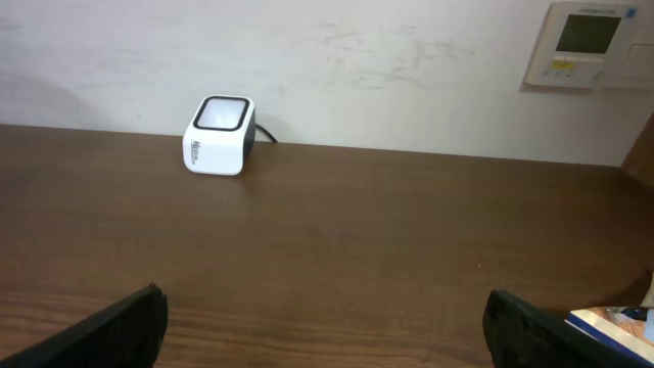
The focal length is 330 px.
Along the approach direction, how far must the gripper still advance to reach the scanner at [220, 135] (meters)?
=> Approx. 0.397m.
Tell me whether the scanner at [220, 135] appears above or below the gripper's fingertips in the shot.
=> Above.
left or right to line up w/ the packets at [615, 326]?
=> Right.
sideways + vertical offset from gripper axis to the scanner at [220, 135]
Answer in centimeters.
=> Left 15.5cm and down 6.7cm.
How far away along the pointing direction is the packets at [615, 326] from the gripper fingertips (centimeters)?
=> Approx. 10.4cm.
